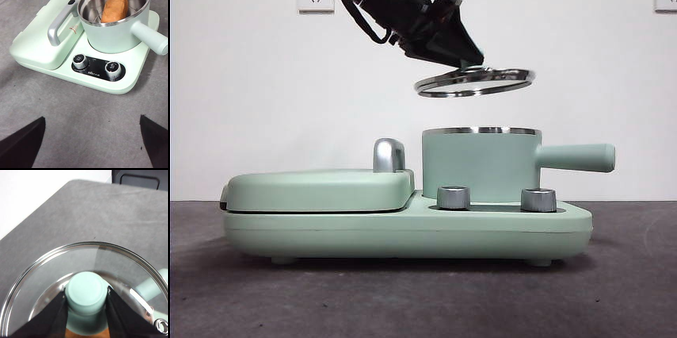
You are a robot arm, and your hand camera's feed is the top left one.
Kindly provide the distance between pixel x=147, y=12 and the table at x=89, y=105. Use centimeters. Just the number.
23.7
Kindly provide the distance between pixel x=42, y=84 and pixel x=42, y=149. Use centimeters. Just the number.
18.0
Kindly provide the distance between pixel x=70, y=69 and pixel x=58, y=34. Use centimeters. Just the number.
9.0
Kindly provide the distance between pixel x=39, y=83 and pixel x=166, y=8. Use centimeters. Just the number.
44.7
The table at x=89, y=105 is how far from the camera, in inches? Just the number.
15.0
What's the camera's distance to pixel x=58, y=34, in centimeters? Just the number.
38.7
